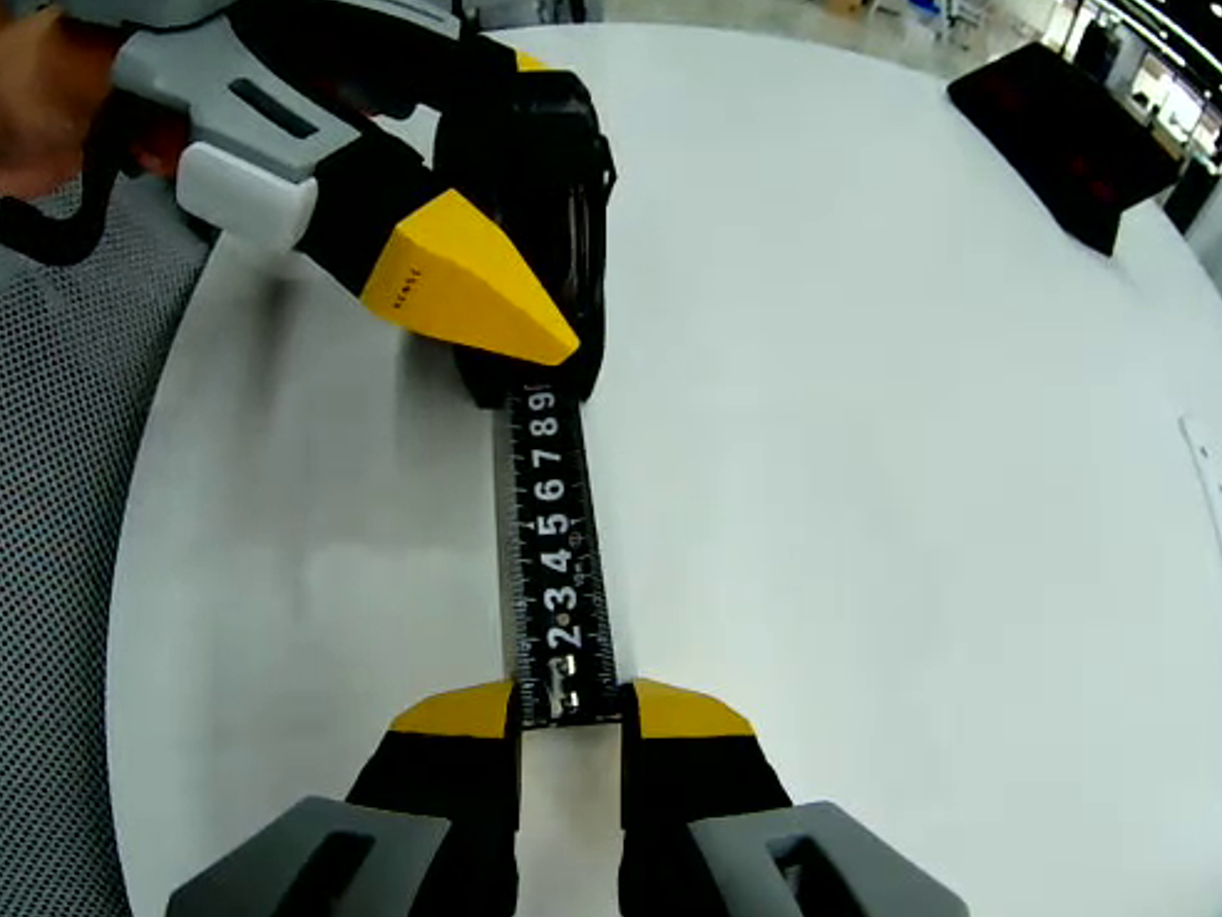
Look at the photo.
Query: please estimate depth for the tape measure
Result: 4.3 inches
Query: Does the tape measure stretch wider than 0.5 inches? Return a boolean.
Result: True
